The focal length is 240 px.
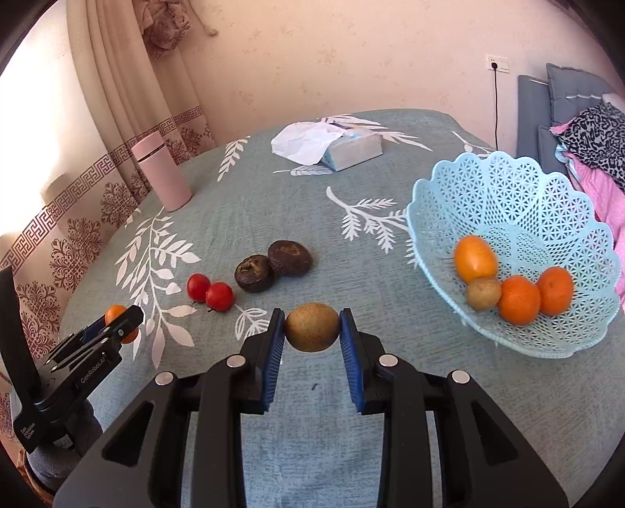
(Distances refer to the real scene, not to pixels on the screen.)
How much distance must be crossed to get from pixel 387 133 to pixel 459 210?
28.0 cm

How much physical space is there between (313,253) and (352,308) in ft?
0.252

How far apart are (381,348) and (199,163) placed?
59.8cm

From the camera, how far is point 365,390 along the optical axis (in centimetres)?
6.6

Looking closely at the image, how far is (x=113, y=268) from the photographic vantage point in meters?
0.316

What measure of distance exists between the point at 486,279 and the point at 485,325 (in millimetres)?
33

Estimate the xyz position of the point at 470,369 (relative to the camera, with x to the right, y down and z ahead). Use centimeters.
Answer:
(11.0, 7.7, 12.4)

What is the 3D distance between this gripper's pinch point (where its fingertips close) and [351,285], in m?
0.083

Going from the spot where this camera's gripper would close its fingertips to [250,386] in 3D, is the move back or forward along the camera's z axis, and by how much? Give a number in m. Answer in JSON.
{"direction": "back", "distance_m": 0.061}

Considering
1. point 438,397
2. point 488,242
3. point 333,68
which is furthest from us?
point 333,68

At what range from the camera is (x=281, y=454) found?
0.115 meters

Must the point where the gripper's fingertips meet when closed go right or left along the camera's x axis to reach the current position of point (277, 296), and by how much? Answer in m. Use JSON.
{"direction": "left", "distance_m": 0.030}

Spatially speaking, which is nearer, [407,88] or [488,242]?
[488,242]

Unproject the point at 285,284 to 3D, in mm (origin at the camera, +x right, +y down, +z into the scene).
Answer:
(-23, 26, 223)

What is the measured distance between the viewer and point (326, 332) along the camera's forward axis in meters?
0.110

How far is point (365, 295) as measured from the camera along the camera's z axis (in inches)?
7.62

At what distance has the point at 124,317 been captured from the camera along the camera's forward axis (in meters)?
0.159

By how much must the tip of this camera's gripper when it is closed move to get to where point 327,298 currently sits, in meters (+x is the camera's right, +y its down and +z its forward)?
(0.014, -0.001, 0.071)

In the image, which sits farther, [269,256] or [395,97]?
[395,97]

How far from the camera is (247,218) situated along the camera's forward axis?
316mm

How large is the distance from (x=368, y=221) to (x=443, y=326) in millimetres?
138

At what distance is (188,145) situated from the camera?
93.5 cm

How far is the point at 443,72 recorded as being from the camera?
750 mm

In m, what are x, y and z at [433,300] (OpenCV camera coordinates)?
(0.098, 0.035, 0.171)

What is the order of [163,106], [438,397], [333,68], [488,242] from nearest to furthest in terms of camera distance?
[438,397]
[488,242]
[163,106]
[333,68]

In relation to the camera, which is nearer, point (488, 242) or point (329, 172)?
point (488, 242)

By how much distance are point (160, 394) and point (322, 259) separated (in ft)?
0.630
